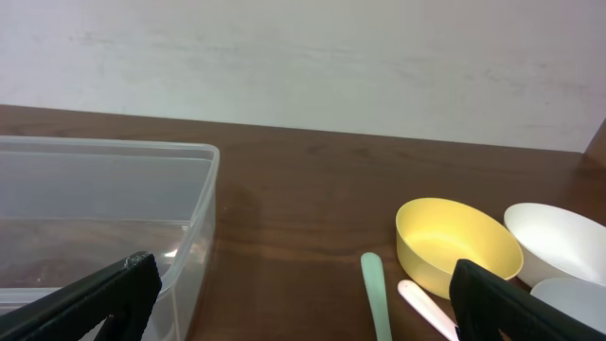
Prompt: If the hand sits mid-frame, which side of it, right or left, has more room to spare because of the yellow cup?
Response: left

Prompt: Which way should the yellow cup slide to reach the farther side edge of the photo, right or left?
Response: left

